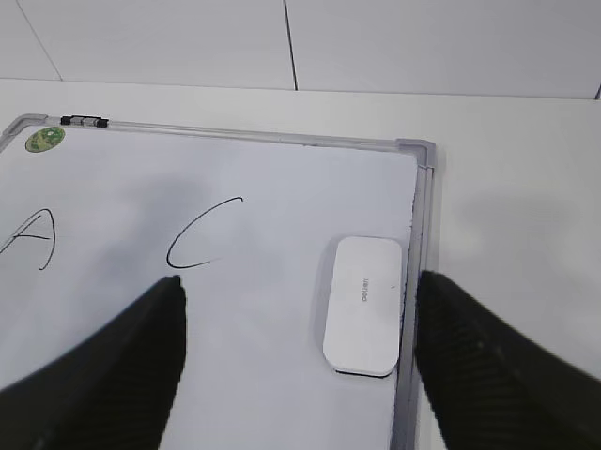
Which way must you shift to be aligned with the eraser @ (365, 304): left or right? right
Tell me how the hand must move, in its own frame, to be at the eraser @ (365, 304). right: 6.5 centimetres, down: 17.7 centimetres and forward: 24.0 centimetres
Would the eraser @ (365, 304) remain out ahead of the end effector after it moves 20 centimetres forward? yep
